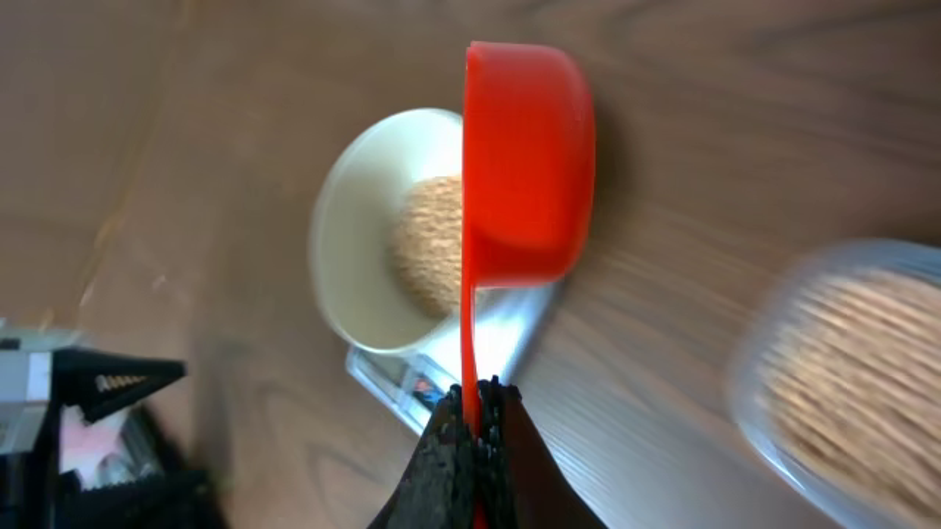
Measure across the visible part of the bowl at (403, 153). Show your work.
Real span ≈ 16.4 cm
Edges: (380, 353), (388, 118)
Apparent span = sqrt((388 - 380)^2 + (353 - 118)^2) = 235 px
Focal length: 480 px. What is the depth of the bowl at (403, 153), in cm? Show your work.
Depth = focal length * real span / apparent span = 480 * 16.4 / 235 = 33.5 cm
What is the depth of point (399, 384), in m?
0.408
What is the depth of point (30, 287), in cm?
85.2
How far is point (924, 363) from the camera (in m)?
0.199
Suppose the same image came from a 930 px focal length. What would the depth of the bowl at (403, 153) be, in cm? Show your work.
Depth = focal length * real span / apparent span = 930 * 16.4 / 235 = 64.9 cm
